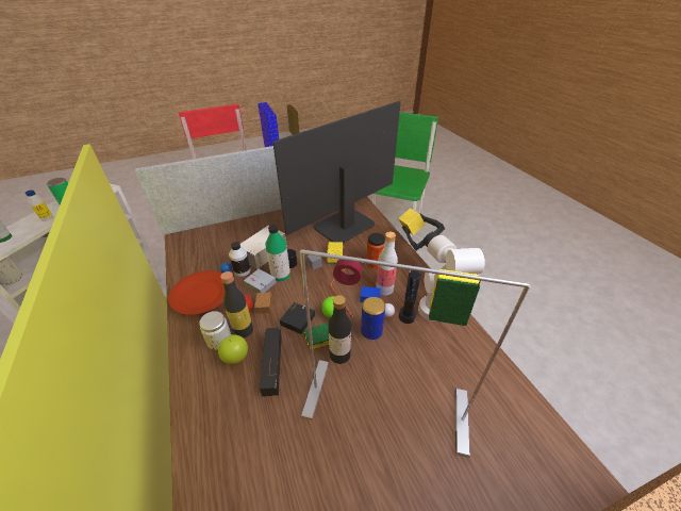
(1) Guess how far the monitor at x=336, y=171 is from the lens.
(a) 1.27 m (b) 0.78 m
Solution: (a)
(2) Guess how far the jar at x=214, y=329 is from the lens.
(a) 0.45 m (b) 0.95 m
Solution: (b)
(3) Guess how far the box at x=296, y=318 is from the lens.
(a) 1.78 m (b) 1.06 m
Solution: (b)
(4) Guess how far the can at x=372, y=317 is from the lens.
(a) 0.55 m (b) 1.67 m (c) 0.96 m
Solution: (c)
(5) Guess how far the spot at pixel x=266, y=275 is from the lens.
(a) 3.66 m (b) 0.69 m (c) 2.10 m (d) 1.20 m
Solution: (d)
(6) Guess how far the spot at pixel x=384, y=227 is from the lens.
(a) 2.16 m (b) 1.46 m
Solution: (b)
